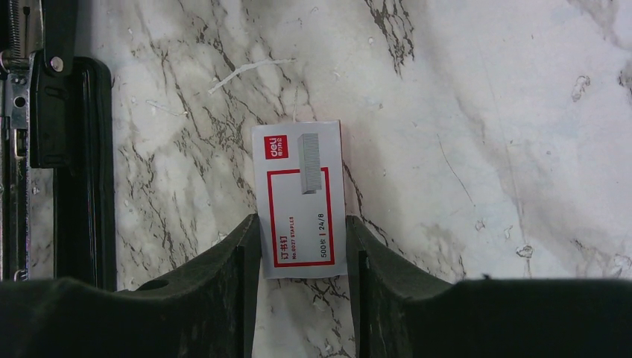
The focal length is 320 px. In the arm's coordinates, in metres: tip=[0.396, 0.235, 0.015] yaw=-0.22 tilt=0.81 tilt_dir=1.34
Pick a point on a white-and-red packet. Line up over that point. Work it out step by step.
White-and-red packet: pixel (296, 153)
Going straight down, the gripper lands at: (306, 221)
Offset right in the picture: about -0.004 m
Offset up in the picture: about 0.032 m
Picture right, in the arm's axes = (cos(yaw), sin(yaw)) = (cos(-0.22), sin(-0.22)) = (0.976, -0.218)
Picture up, in the arm's axes = (-sin(yaw), cos(yaw)) = (0.218, 0.976)
Move = offset right * picture right + offset up * picture up = -0.004 * (0.976, -0.218) + 0.032 * (0.218, 0.976) = (0.003, 0.032) m
Target = tip + move = (0.396, 0.235) + (0.003, 0.032) = (0.399, 0.267) m
Length of the move = sqrt(0.003^2 + 0.032^2) = 0.032 m
Lined up before moving (within 0.02 m)? 0.032 >= 0.02, so no
